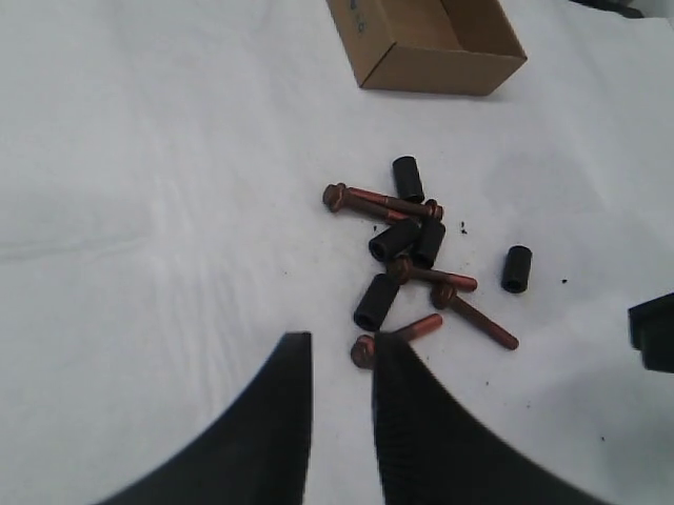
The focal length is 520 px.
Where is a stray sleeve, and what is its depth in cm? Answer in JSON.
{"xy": [516, 268], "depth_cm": 38.6}
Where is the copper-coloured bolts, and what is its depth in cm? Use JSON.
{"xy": [433, 276], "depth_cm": 35.0}
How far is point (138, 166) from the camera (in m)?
0.293
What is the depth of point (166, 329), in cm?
26.2
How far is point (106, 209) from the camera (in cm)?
27.4
